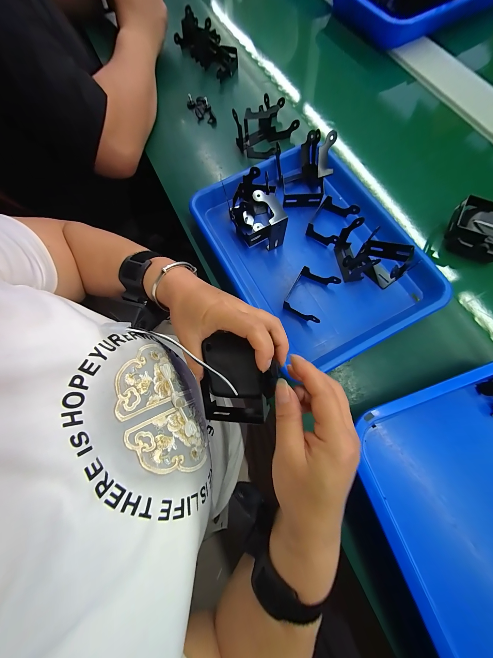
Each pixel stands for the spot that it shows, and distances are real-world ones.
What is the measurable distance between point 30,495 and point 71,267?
225 millimetres

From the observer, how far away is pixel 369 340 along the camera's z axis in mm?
280

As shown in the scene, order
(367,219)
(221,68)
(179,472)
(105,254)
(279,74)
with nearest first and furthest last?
(179,472)
(105,254)
(367,219)
(221,68)
(279,74)

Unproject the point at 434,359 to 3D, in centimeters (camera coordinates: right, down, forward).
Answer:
(24.8, 4.0, 29.8)

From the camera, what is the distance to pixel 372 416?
23.9 centimetres

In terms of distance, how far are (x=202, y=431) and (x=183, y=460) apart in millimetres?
45

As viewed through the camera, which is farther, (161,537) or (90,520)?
(161,537)

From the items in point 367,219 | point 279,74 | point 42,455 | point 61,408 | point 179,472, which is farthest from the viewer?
point 279,74

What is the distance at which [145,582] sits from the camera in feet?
0.51

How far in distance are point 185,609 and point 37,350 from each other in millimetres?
216

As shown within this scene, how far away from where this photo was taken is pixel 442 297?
286 millimetres

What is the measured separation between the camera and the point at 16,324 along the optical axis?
16.1cm

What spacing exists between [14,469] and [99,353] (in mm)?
86

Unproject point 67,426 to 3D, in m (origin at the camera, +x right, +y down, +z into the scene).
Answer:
(-0.130, 0.071, 0.164)

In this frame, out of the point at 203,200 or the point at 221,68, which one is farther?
the point at 221,68

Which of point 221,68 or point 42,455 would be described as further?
point 221,68

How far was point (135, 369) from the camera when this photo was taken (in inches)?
8.51

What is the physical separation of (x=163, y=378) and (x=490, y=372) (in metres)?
0.35

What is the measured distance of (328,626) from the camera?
731 mm

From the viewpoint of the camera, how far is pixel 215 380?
22.6 cm

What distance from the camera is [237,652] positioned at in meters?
0.18

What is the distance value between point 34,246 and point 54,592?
26.4 cm

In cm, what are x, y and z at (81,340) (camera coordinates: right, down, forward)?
(-13.9, 1.0, 19.0)
